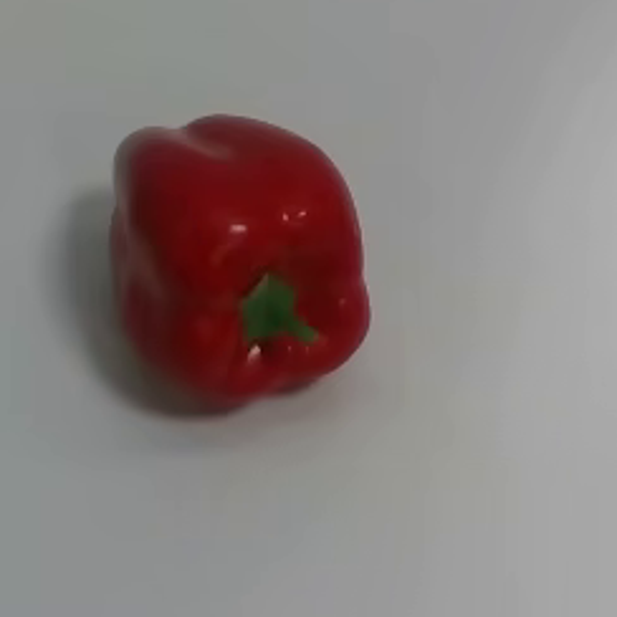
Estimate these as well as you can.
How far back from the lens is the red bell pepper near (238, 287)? 435 mm from the camera.
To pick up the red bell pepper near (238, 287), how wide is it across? That'd be about 74 mm.
